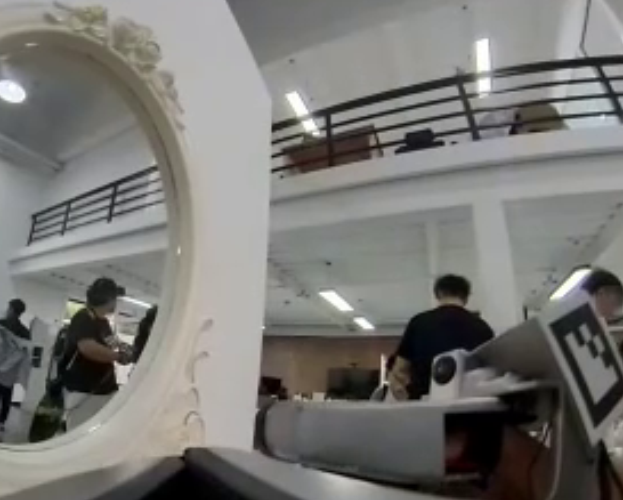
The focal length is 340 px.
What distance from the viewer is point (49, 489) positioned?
5.6 cm

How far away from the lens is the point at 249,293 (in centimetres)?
82.5

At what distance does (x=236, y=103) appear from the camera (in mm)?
900

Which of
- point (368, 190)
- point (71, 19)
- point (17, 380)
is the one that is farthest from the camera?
point (368, 190)

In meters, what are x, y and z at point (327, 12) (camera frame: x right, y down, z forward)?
(0.299, -2.192, 3.109)

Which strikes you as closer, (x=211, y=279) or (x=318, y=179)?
(x=211, y=279)

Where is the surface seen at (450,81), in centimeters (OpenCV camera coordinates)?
(143.3, -161.4, 345.6)

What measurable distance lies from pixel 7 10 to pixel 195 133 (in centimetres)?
40.8

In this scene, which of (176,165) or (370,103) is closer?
(176,165)

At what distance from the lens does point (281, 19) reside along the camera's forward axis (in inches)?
123.86

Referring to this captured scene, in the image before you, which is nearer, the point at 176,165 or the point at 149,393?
the point at 149,393

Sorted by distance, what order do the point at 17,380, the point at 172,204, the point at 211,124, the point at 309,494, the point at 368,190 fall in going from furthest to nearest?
the point at 368,190 → the point at 211,124 → the point at 172,204 → the point at 17,380 → the point at 309,494

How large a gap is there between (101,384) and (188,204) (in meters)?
0.348

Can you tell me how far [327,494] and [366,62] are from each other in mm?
3998

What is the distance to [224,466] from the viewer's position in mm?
88

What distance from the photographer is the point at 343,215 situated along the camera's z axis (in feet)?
10.990

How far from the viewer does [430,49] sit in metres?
3.369

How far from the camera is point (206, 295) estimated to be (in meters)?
0.618

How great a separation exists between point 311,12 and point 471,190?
6.880ft

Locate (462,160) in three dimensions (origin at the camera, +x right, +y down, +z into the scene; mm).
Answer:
(1326, -762, 3168)

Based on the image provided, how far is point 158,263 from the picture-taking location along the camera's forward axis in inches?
21.31

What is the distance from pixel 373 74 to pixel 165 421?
3864 mm

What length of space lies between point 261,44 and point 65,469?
3876mm
